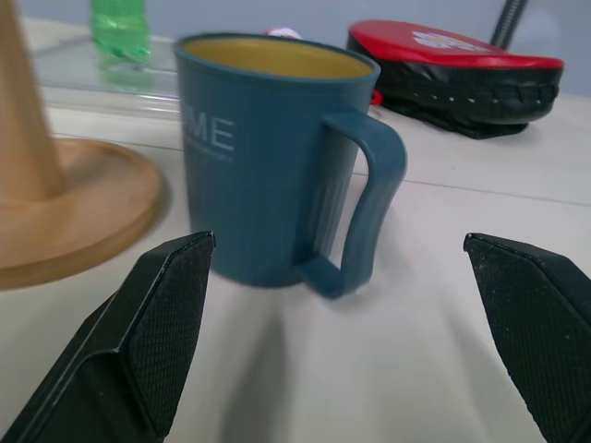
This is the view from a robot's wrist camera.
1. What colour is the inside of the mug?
Yellow
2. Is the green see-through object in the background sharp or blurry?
Blurry
3. I'd like the distance from the camera to the handle at (375,205). (Unit: meters) Roughly is fine.
0.13
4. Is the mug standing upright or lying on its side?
The mug is standing upright.
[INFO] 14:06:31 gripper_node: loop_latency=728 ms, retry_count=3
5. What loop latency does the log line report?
728 ms
